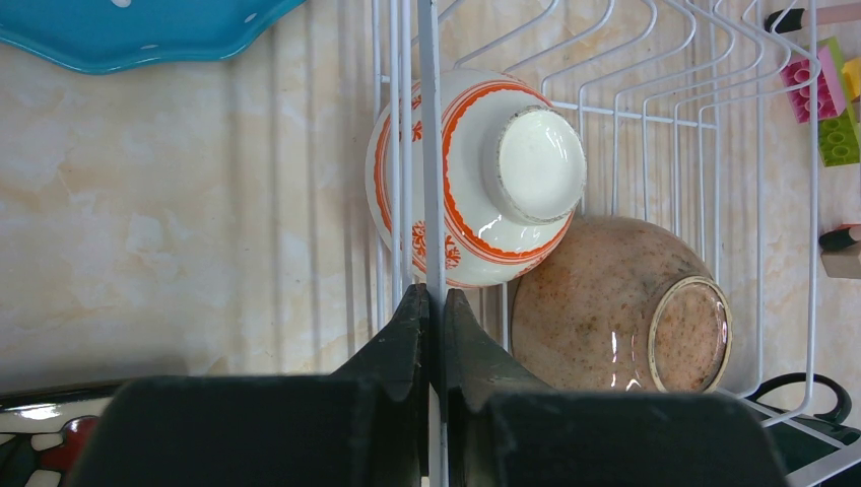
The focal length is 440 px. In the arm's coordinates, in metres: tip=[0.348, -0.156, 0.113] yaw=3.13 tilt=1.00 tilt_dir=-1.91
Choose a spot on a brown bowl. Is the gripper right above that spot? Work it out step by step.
Brown bowl: at (622, 319)
Where the gripper would land: (355, 287)
Error right in the image ≈ 0.108 m
Error up in the image ≈ -0.014 m
Image right, in the arm's axes = (cos(yaw), sin(yaw)) = (cos(3.13), sin(3.13)) = (-1.000, 0.012)
Image up, in the arm's axes = (-sin(yaw), cos(yaw)) = (-0.012, -1.000)
Move = error right × image right + error up × image up = 0.108 × (-1.000, 0.012) + (-0.014) × (-0.012, -1.000) = (-0.108, 0.015) m
Goal = tip + move = (0.348, -0.156) + (-0.108, 0.015) = (0.240, -0.141) m
Length of the move = √((-0.108)² + 0.015²) = 0.109 m
Lined up (within 0.02 m)? 0.109 ≥ 0.02, so no
